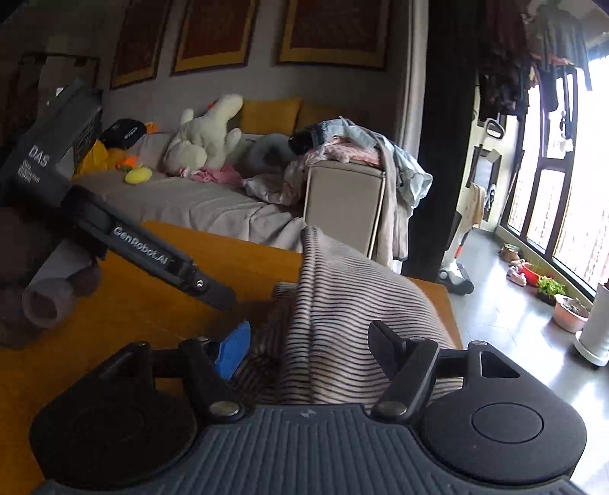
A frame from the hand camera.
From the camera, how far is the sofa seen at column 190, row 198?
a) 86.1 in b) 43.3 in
b)
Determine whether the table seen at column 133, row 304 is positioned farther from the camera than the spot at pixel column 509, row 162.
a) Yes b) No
b)
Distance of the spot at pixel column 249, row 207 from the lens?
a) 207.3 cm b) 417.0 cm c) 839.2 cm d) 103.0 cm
d)
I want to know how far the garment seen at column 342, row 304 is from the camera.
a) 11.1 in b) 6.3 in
b)
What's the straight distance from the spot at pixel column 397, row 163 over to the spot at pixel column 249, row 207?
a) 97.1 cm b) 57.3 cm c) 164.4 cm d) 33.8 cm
b)
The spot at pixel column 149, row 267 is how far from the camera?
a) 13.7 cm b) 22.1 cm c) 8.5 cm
a)
